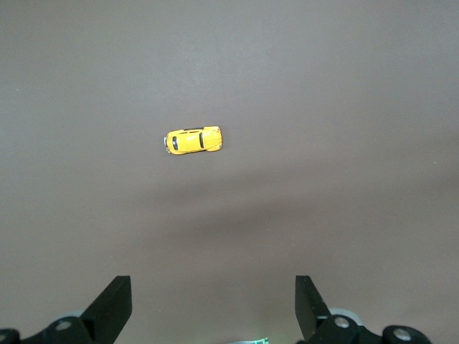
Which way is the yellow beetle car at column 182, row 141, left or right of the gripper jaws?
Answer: It's left for the yellow beetle car at column 182, row 141.
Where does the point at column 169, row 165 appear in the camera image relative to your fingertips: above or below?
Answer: The point at column 169, row 165 appears above the fingertips in the camera image.
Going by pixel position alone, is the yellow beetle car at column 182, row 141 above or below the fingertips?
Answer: The yellow beetle car at column 182, row 141 appears above the fingertips in the frame.
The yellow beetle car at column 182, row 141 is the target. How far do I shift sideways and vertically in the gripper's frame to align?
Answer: It's 83 millimetres left and 93 millimetres up.
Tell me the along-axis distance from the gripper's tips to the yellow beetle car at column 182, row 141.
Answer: About 368 millimetres, forward only.
